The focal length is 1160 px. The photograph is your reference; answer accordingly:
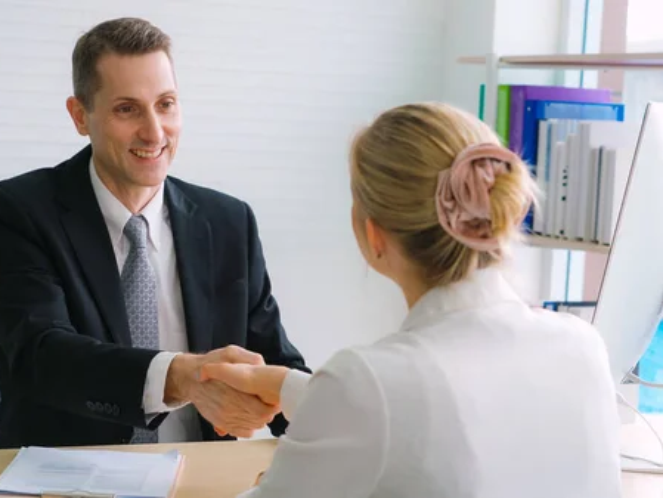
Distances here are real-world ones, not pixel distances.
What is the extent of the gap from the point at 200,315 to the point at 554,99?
4.07 feet

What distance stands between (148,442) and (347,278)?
6.43 feet

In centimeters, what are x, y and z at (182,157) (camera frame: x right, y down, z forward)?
(-50, -31, 389)

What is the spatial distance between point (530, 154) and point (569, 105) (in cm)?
16

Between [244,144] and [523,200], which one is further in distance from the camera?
[244,144]

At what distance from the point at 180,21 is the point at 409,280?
2590 millimetres

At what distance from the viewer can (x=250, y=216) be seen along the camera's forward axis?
255 centimetres

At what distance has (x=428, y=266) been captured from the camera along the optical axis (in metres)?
1.43

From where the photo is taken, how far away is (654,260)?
7.09 ft

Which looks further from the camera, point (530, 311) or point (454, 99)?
point (454, 99)

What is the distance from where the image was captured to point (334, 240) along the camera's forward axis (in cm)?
413

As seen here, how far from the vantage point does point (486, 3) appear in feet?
13.0

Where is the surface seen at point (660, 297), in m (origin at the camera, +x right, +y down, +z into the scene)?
(0.63, 0.09, 2.23)

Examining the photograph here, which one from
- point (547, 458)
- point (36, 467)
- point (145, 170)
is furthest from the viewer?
point (145, 170)

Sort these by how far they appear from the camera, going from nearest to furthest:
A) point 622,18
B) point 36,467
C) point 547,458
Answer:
point 547,458 → point 36,467 → point 622,18

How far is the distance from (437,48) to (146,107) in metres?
1.99

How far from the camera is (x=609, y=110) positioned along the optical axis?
3072 millimetres

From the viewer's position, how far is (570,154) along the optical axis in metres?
2.87

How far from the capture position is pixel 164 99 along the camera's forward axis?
2.44 meters

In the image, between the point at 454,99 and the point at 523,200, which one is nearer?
the point at 523,200

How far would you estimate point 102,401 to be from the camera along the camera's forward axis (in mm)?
2078

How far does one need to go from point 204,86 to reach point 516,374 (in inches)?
108

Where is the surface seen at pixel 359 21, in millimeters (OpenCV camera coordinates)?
(98, -799, 4070)
